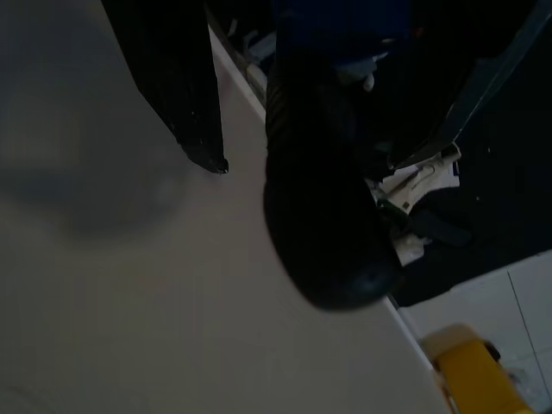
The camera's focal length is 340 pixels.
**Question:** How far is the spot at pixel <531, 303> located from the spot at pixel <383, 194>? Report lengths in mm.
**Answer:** 609 mm

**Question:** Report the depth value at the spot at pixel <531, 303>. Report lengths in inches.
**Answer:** 37.6 in

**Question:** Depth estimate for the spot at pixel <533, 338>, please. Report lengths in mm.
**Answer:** 1024 mm

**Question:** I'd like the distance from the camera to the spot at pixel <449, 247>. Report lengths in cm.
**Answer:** 84.5 cm

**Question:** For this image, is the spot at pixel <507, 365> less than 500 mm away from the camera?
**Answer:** nope

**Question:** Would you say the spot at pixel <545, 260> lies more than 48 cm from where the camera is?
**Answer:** yep

